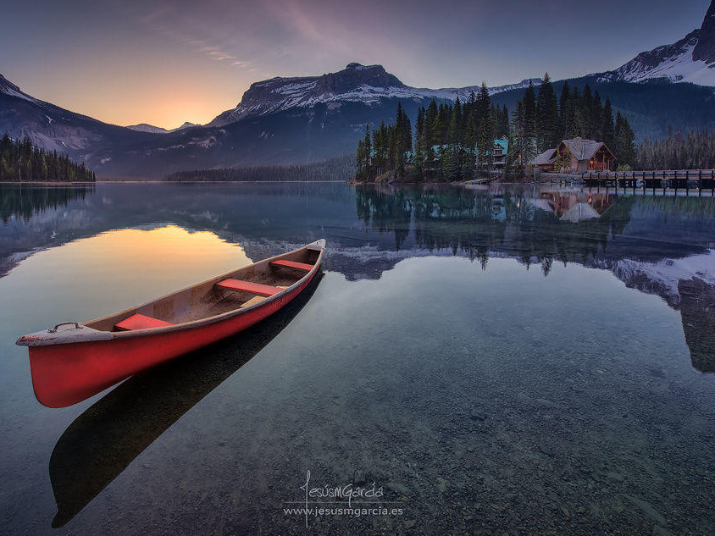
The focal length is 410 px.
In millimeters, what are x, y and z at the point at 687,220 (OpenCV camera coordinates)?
(26258, -3784, 34101)

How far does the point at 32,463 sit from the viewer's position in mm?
5834

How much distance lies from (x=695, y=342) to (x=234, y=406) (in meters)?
10.5

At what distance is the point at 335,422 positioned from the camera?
6889 mm

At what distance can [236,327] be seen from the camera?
9.89 metres

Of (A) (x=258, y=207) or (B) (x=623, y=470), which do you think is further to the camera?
(A) (x=258, y=207)

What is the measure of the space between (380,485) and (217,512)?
2069mm

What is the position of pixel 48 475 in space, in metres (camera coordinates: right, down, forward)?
(-4.30, 2.88, 5.59)

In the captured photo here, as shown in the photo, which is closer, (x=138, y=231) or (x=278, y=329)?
(x=278, y=329)

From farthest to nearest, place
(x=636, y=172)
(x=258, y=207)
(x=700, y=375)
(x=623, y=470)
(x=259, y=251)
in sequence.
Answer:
(x=636, y=172)
(x=258, y=207)
(x=259, y=251)
(x=700, y=375)
(x=623, y=470)

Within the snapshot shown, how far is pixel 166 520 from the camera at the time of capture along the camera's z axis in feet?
15.9

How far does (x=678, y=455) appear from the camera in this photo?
20.0ft

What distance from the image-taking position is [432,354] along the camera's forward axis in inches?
376

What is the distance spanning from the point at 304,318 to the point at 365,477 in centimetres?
702

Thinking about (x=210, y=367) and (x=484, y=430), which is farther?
(x=210, y=367)

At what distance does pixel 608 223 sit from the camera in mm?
33154

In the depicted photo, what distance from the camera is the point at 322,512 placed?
5061 mm

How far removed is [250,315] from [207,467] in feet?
15.5

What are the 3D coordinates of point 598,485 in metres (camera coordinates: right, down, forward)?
(3.11, 2.82, 5.49)

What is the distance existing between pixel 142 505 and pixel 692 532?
6.44 metres

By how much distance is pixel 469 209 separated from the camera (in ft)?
148

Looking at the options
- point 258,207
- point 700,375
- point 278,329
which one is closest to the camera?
point 700,375

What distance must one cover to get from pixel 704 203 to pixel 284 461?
59.8 meters
